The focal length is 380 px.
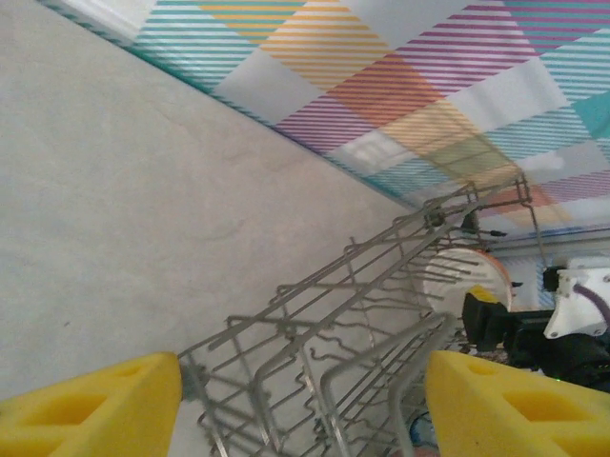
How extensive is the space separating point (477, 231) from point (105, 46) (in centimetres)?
53.7

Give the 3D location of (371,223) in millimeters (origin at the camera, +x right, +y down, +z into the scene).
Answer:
(103, -9, 540)

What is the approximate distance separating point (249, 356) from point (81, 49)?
12.57 inches

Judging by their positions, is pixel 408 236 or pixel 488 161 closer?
pixel 488 161

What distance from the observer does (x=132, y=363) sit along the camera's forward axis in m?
0.08

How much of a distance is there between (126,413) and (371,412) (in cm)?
47.6

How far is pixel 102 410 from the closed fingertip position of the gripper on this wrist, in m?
0.05

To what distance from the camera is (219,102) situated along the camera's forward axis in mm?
425

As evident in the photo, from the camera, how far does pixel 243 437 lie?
1.160ft

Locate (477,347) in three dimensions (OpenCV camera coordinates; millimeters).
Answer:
(196, 130, 409)

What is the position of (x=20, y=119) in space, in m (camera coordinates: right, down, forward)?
(-0.211, -0.084, 0.280)

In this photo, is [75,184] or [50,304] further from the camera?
[75,184]

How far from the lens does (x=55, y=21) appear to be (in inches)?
12.08

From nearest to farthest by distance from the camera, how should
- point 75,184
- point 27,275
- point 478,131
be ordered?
point 27,275
point 75,184
point 478,131

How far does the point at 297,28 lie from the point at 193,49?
106 millimetres

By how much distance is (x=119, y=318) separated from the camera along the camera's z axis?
30.5 cm

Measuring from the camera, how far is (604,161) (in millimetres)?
466

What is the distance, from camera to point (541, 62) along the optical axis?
0.33 metres

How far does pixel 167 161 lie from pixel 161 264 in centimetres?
9.7

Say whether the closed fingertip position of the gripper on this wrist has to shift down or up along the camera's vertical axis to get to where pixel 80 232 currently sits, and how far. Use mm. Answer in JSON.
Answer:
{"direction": "up", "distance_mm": 33}

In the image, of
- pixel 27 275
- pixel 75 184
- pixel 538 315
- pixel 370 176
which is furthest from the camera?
pixel 370 176

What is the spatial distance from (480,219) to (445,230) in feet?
0.49

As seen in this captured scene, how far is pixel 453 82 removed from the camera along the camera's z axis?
36.4 centimetres

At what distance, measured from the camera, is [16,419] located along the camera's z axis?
6.1cm

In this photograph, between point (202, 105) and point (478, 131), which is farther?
point (478, 131)

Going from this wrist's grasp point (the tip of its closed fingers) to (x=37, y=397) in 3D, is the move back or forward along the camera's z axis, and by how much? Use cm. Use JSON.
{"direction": "back", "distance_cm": 2.5}

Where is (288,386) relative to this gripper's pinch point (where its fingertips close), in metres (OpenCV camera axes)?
(-0.013, 0.135, 0.312)
